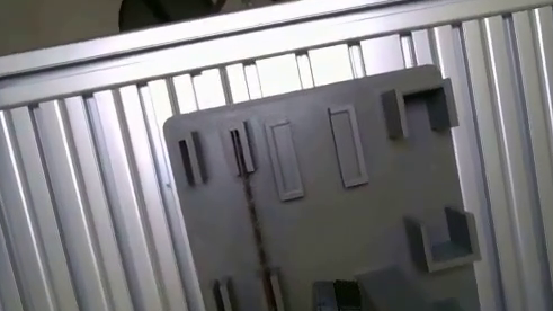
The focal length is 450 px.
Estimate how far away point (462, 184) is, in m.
0.343
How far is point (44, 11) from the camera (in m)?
1.059
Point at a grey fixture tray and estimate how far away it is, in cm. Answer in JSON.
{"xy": [348, 162], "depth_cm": 32.4}
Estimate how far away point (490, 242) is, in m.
0.350
